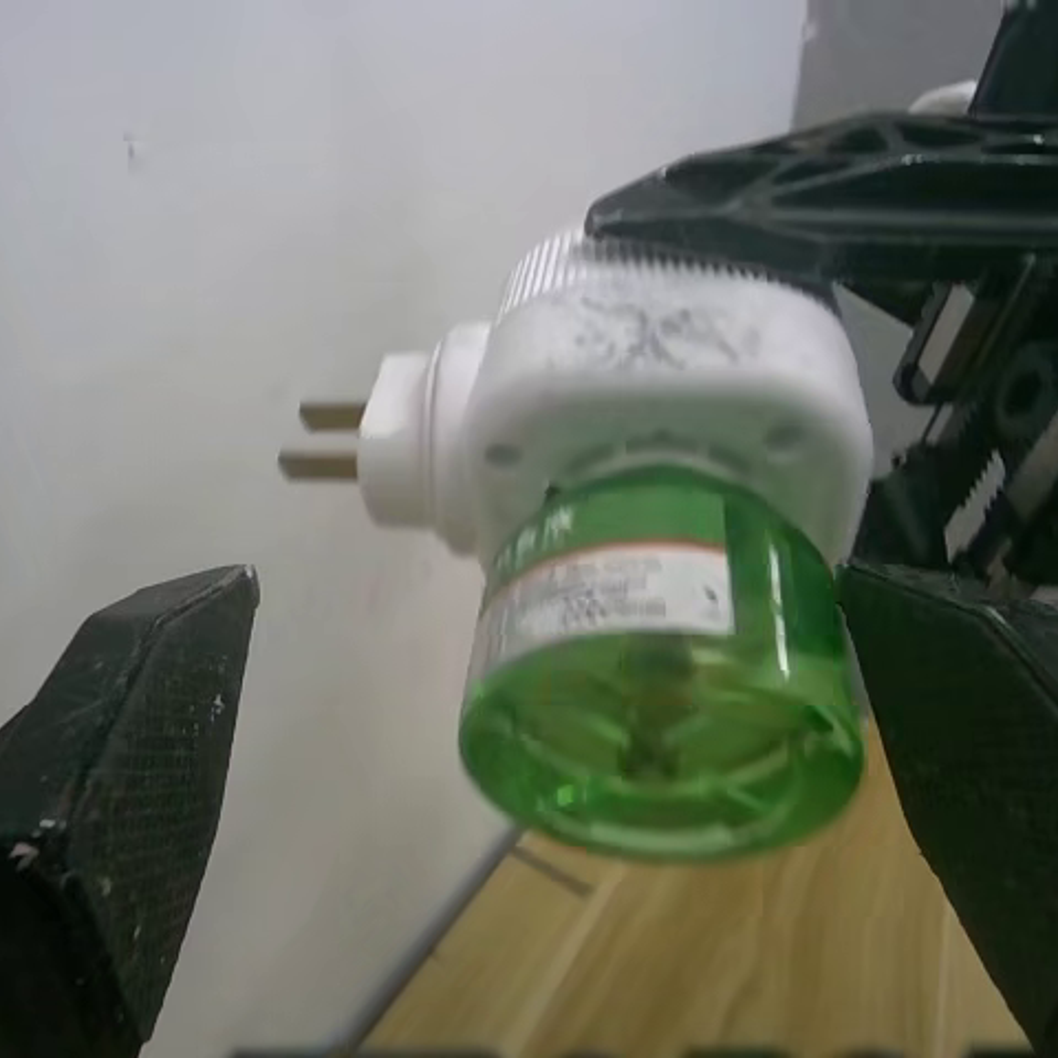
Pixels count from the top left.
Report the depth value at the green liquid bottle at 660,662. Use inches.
3.2 in.
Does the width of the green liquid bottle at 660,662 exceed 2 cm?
Yep.
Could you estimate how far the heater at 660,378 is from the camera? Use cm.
8.9 cm.
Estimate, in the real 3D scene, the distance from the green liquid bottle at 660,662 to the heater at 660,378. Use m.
0.029 m.
